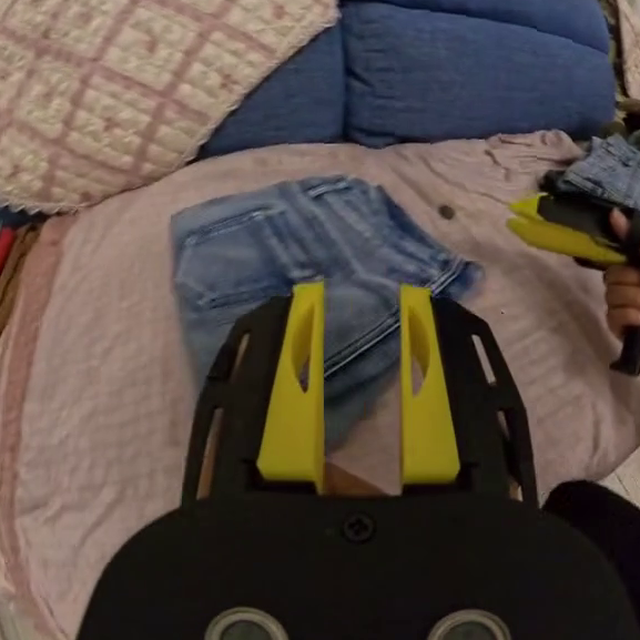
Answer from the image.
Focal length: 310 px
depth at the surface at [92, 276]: 365 mm
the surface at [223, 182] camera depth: 463 mm
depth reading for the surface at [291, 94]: 464 mm
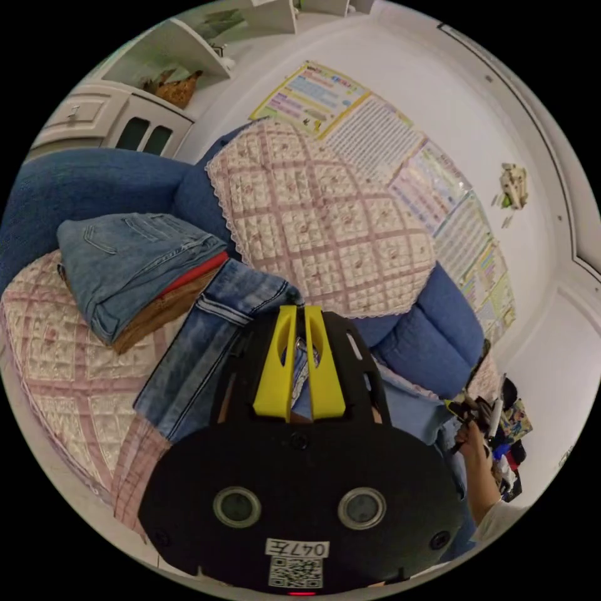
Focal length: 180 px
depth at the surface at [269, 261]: 521 mm
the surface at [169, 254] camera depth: 278 mm
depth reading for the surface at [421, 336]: 696 mm
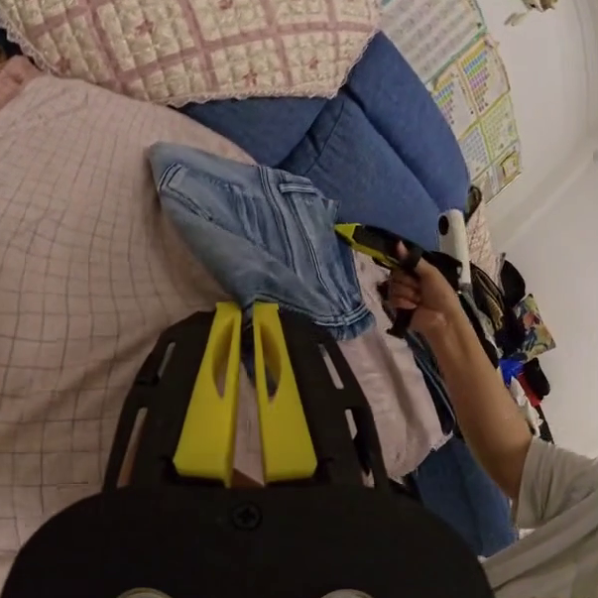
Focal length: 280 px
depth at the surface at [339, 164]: 670 mm
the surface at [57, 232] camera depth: 163 mm
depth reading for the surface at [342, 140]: 643 mm
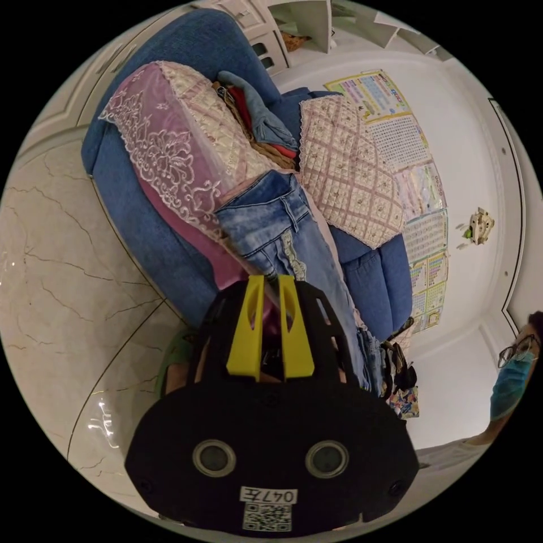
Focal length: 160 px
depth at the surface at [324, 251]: 368 mm
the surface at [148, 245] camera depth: 349 mm
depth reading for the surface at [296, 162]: 649 mm
